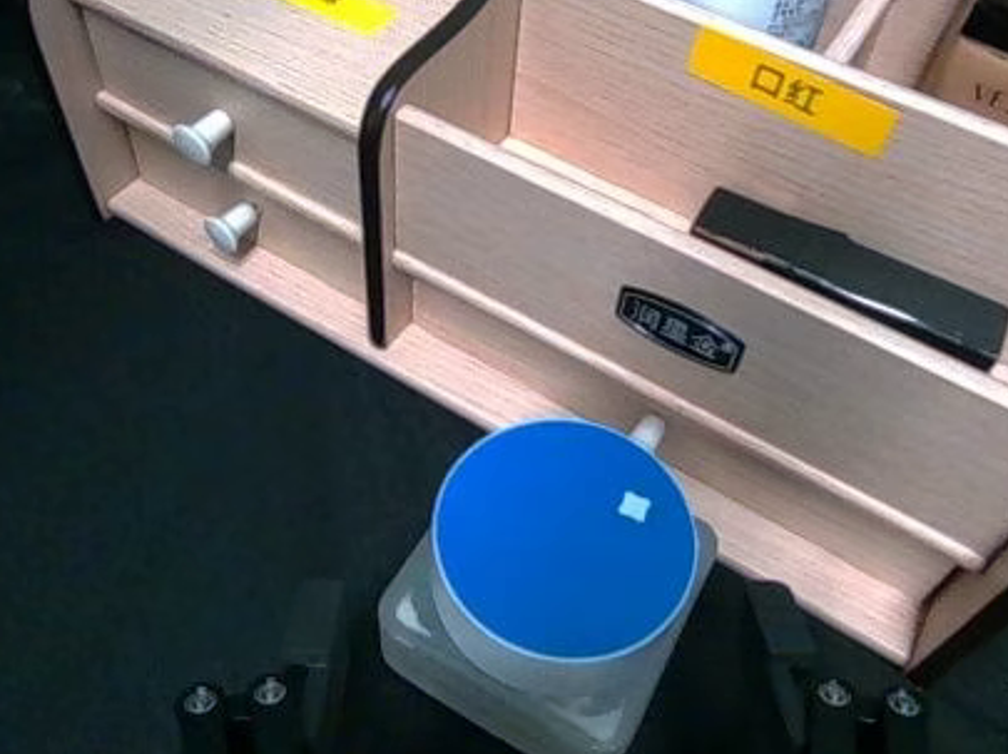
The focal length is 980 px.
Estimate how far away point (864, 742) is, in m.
0.134
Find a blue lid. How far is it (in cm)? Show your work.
Location: (556, 578)
Opposite edges: (434, 541), (695, 541)
Size in the image = 695 - 434 = 261 px
Actual size ~ 5.2 cm
Distance from the camera = focal length * actual size / size in the image = 980 * 5.2 / 261 = 19.5 cm
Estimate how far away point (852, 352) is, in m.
0.194
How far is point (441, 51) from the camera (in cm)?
23.2
